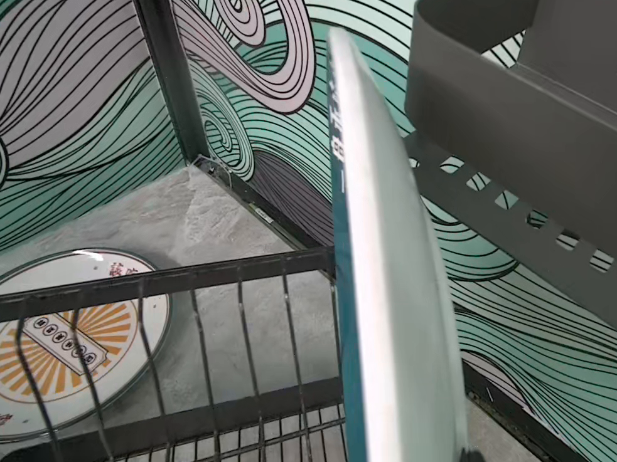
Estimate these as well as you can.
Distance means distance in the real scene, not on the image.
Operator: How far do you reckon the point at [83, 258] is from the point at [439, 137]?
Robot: approximately 20.3 in
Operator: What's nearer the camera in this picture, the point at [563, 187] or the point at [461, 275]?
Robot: the point at [563, 187]
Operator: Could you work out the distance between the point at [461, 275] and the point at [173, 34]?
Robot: approximately 18.5 in
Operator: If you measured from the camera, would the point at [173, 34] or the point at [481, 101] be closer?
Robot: the point at [481, 101]
